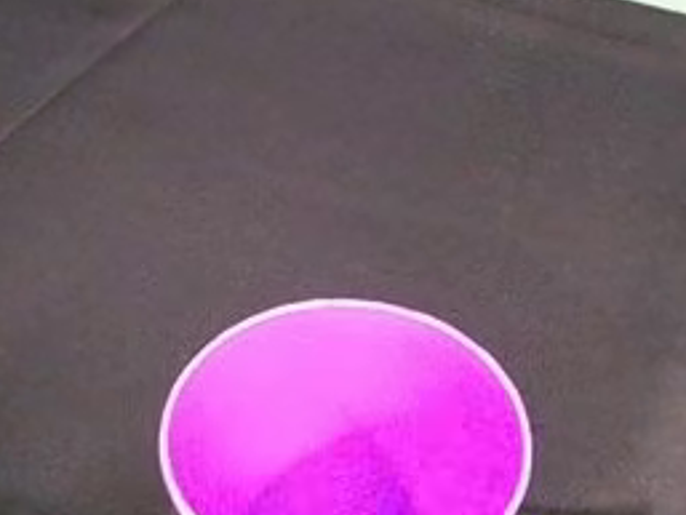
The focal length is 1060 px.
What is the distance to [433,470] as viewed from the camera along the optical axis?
21.6 cm

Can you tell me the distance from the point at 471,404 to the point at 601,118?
0.233m

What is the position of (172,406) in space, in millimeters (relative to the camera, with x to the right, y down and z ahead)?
(-30, 26, 184)

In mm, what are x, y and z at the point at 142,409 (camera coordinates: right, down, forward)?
(-55, 42, 287)

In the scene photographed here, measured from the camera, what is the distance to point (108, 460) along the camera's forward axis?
0.899 ft

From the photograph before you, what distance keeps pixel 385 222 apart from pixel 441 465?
0.150 meters

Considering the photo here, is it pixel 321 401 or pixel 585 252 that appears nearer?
pixel 321 401

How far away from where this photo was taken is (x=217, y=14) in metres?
0.453

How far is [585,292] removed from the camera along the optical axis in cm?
33.1

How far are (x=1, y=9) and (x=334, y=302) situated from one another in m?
0.311

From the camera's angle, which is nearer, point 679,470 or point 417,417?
point 417,417

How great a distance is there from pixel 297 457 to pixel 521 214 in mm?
162

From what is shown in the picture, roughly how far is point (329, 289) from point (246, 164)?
0.070 m

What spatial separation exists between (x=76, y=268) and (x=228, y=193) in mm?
60

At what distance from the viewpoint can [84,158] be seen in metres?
0.374

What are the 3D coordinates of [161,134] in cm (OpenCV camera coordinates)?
(-6.6, -4.5, 38.6)

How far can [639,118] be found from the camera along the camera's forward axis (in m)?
0.405

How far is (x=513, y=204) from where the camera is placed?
362 mm

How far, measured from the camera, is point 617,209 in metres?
0.362

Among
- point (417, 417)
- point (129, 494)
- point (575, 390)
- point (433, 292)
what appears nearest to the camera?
point (417, 417)

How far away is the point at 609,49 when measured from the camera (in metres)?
0.441

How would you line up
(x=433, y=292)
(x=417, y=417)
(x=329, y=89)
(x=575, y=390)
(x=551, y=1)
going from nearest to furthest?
(x=417, y=417), (x=575, y=390), (x=433, y=292), (x=329, y=89), (x=551, y=1)

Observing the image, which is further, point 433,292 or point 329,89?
point 329,89
